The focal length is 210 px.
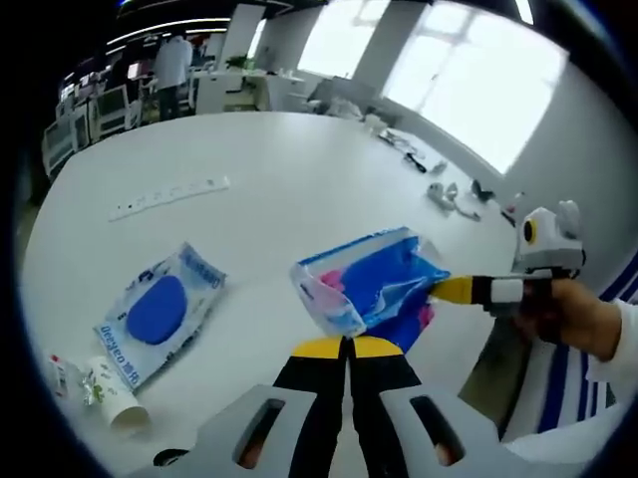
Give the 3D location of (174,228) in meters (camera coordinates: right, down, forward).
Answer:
(-0.286, -0.030, 0.283)

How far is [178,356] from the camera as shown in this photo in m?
0.17

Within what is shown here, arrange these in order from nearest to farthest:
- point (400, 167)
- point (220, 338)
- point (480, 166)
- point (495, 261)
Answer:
point (220, 338) < point (495, 261) < point (400, 167) < point (480, 166)

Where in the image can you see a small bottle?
[60, 373]

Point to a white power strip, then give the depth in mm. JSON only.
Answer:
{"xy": [167, 197], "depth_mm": 316}

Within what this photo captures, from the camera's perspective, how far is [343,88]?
5.946 ft

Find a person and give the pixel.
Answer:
(171, 70)

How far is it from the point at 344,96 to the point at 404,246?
90.81 inches

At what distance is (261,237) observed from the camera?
1.118 feet

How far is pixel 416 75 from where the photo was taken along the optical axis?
5.604ft

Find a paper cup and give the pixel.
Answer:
(112, 396)

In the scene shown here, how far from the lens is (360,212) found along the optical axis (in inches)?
19.06

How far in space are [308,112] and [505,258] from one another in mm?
1913

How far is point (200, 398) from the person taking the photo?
0.502 feet

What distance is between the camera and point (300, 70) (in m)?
2.84

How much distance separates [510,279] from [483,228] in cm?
76.9

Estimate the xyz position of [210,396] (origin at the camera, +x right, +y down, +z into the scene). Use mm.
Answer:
(-147, 172, 161)

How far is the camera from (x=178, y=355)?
6.89 inches

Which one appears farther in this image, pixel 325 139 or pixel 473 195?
pixel 473 195

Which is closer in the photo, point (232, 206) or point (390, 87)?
point (232, 206)

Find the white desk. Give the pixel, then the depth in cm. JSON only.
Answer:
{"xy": [289, 189], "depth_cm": 45.5}

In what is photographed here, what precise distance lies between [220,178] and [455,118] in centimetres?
221.6
